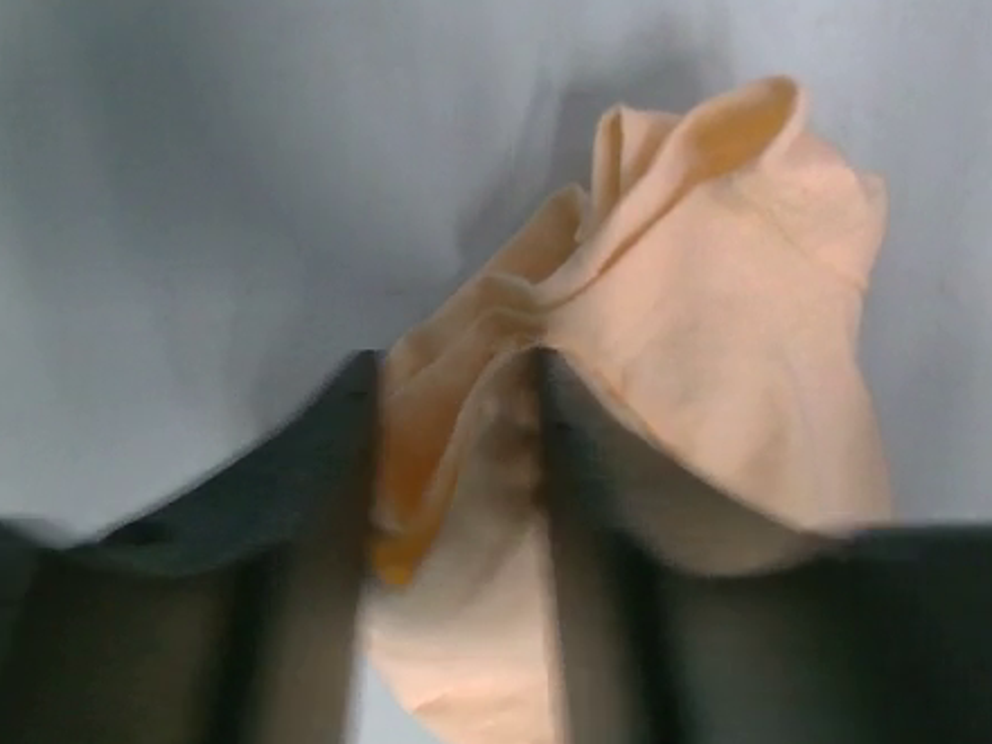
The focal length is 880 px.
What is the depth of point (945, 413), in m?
0.20
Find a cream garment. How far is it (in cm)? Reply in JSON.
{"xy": [695, 282], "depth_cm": 14.3}
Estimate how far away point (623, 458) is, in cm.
9.7
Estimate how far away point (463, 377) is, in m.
0.14
